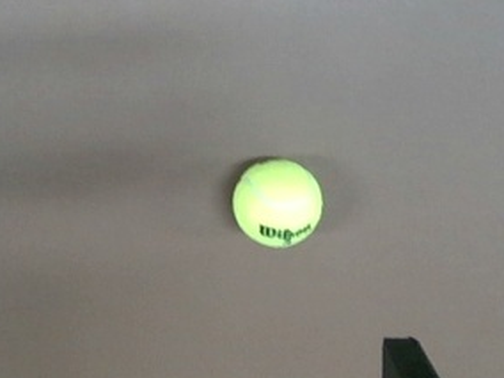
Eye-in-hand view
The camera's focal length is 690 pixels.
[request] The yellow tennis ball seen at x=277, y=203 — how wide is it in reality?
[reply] 67 mm.
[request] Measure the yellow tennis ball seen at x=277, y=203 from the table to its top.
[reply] 59 mm.
